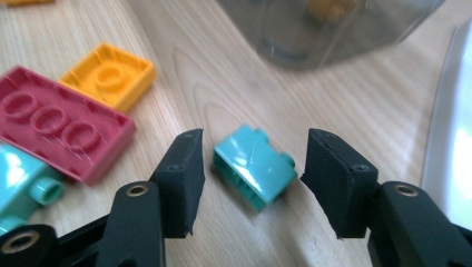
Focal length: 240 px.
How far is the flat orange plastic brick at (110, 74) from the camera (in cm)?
11.3
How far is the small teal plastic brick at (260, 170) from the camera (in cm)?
8.8
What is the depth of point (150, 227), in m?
0.052
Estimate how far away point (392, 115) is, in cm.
14.1
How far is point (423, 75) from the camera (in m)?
0.162
